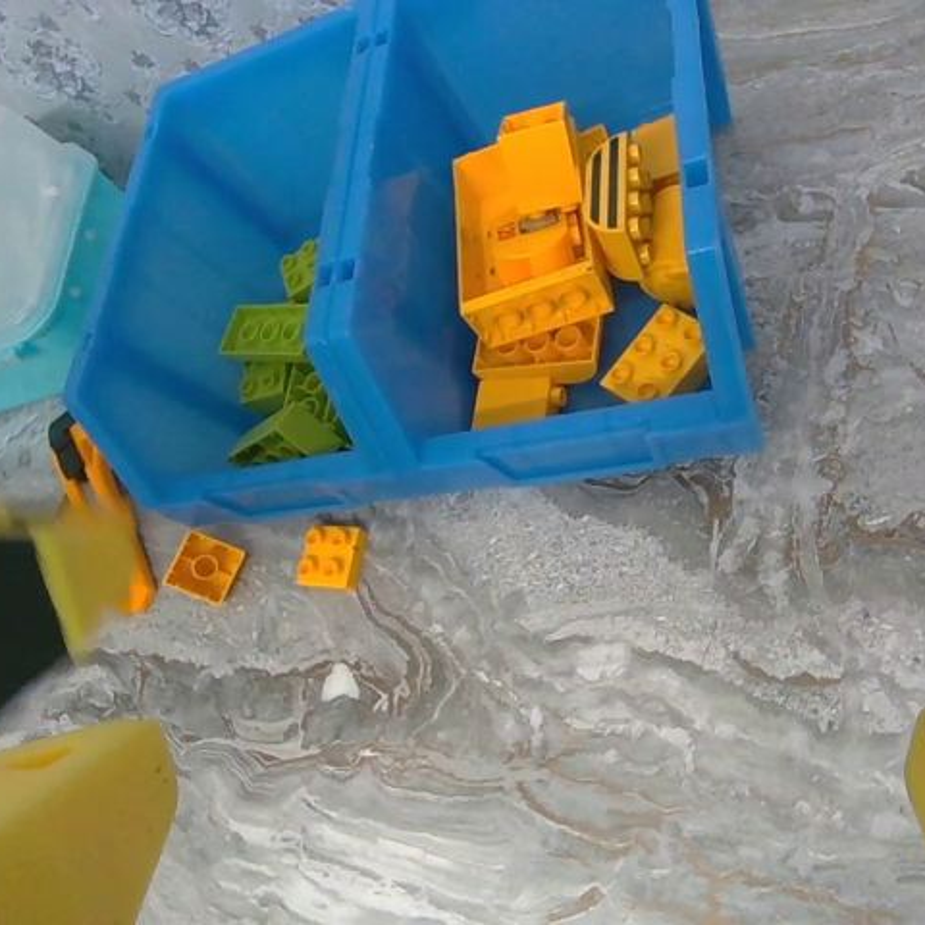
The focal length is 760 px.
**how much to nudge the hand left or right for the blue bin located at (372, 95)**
Left by 2.9 inches

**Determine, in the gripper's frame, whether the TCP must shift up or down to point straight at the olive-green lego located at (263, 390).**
Down

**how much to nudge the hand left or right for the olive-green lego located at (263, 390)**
Left by 6.1 inches

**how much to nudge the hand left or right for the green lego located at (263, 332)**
Left by 6.0 inches

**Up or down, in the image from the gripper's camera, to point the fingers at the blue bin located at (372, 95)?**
Up

